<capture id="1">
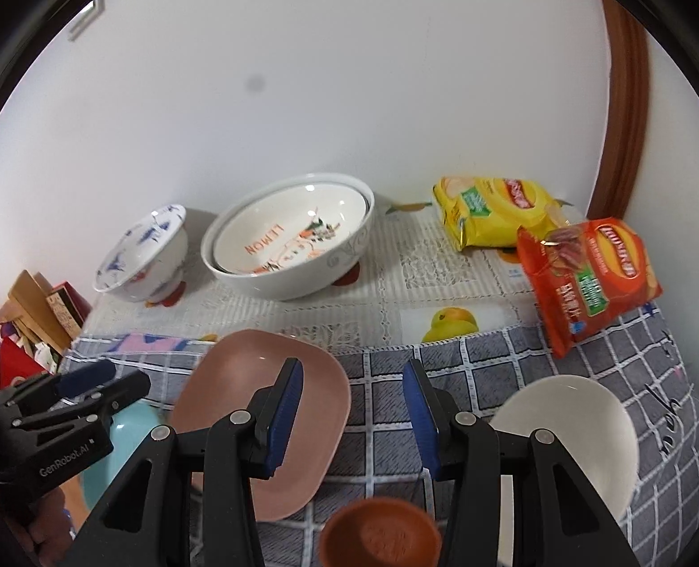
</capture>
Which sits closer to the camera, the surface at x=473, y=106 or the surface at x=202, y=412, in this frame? the surface at x=202, y=412
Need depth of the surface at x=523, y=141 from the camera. around 31.0 cm
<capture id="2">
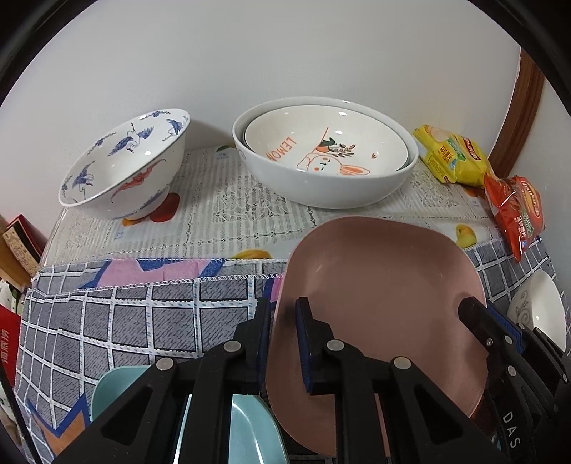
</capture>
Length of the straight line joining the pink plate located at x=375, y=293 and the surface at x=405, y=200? around 15.1 cm
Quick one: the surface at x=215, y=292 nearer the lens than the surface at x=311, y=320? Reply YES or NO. NO
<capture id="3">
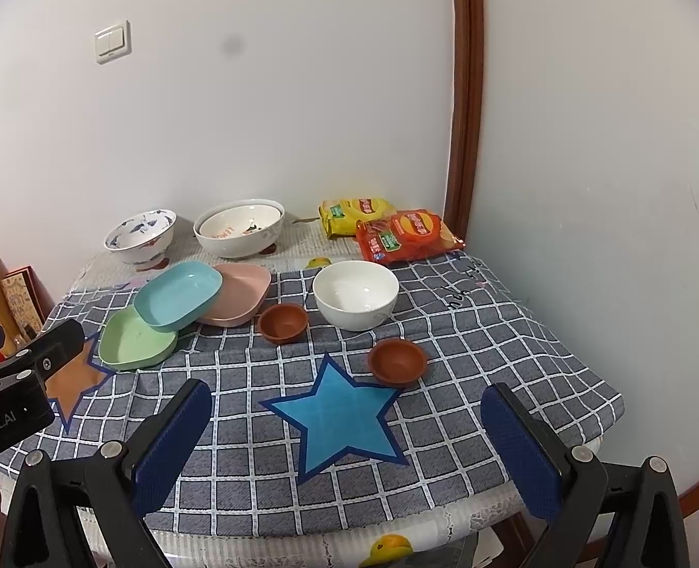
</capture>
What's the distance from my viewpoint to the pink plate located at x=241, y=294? around 51.5 cm
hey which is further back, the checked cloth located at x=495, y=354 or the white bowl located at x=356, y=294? the white bowl
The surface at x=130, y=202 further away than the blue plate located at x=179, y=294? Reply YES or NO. YES
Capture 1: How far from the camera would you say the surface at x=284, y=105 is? around 29.3 cm
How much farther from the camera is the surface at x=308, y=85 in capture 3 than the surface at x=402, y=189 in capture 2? 36.1 cm
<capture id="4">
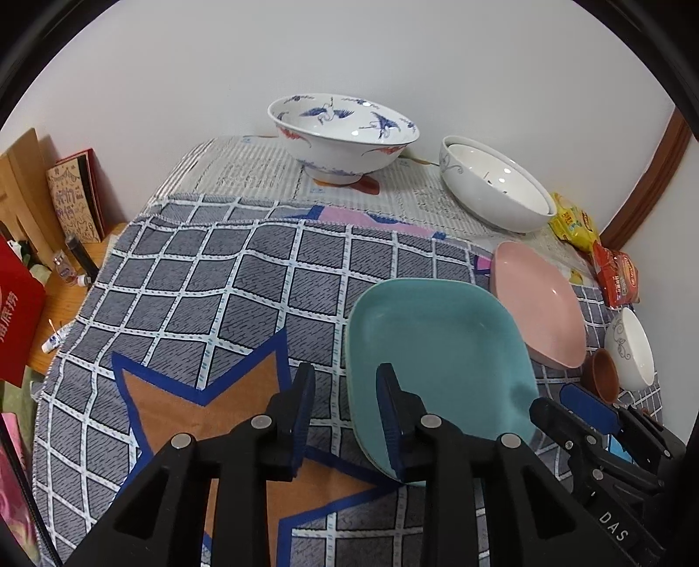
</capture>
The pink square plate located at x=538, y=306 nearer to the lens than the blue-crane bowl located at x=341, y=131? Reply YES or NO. YES
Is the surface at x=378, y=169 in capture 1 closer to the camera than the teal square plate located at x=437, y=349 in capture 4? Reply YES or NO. NO
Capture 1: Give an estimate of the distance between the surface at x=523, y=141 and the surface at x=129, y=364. around 60.5 cm
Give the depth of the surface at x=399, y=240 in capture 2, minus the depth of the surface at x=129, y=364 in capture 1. -9.5 cm
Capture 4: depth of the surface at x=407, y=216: around 29.1 cm
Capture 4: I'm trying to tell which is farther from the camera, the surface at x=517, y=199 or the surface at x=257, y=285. the surface at x=517, y=199
